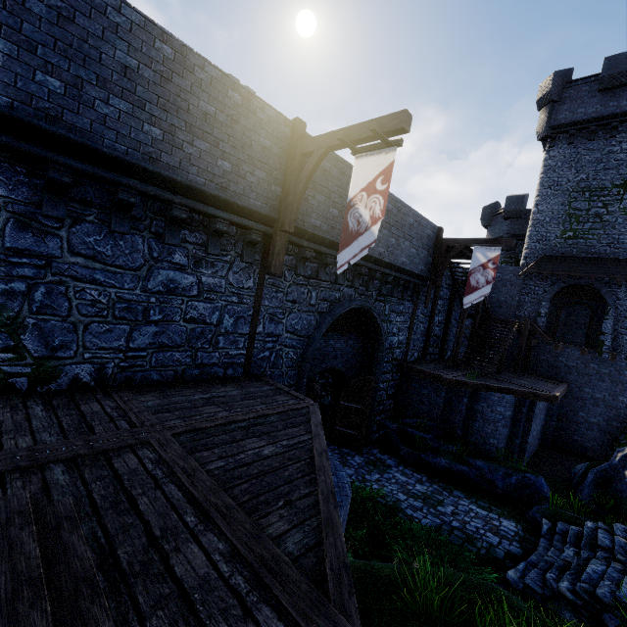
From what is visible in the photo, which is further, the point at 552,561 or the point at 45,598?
the point at 552,561

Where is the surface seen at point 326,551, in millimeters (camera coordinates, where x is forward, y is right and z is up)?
(3279, 138, -2485)

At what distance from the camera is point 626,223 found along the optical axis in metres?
18.3

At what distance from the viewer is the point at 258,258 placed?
28.5ft

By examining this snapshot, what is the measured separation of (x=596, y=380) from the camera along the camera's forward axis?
18.6 meters

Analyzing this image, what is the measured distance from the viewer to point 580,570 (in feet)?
23.7

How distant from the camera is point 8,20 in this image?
440 cm

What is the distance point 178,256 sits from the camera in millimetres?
7125

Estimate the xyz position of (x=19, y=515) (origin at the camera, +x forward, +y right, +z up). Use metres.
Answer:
(2.55, -2.40, -1.65)

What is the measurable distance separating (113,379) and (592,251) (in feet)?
83.3

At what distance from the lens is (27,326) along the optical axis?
547 centimetres

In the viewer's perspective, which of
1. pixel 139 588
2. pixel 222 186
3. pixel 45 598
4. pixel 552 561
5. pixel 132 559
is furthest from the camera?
pixel 552 561

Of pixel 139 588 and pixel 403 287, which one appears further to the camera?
pixel 403 287

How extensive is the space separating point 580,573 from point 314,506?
25.2 feet

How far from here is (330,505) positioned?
4.02 m

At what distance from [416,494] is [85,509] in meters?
10.8

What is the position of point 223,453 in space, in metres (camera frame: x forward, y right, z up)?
(4.84, -1.38, -2.16)

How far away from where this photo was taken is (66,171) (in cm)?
521

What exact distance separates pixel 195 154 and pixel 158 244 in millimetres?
2046

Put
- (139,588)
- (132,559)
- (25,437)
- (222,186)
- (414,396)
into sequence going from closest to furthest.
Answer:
(139,588)
(132,559)
(25,437)
(222,186)
(414,396)

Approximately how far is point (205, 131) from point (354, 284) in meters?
7.05

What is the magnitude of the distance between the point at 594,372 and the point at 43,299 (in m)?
25.5

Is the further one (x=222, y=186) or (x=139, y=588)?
(x=222, y=186)
